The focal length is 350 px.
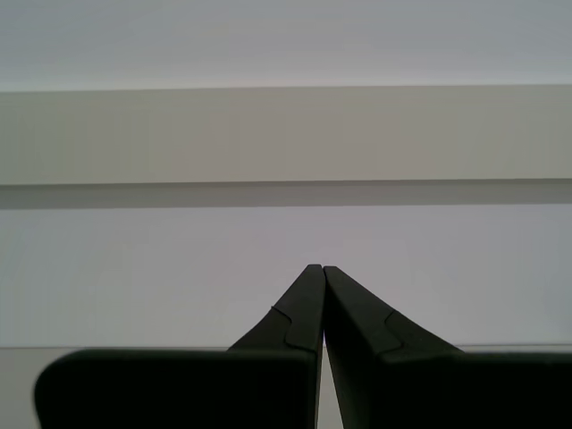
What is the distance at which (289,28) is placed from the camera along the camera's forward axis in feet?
1.366

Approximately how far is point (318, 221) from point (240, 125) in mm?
184

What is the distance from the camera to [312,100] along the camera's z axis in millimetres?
440

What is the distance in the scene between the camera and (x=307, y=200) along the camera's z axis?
20.63 inches

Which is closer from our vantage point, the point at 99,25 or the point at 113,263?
the point at 99,25

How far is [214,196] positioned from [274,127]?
0.472 ft

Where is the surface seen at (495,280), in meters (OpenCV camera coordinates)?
(0.332, 0.103, 0.557)

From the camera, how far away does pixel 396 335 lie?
62 millimetres

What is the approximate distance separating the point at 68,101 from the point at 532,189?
66.4 centimetres

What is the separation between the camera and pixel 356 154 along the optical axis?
0.466 meters

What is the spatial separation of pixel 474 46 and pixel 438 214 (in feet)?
0.765

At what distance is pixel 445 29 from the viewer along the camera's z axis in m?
0.415

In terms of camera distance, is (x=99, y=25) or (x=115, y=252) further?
(x=115, y=252)

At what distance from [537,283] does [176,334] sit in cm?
60.3

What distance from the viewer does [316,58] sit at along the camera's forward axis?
427mm

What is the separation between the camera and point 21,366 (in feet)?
1.777

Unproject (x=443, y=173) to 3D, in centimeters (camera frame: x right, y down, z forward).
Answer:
(21.0, -5.9, 47.5)

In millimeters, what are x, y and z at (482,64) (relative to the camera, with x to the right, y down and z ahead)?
(238, -189, 426)

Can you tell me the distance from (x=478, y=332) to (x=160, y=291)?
536 millimetres

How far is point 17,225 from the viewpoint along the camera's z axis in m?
0.533
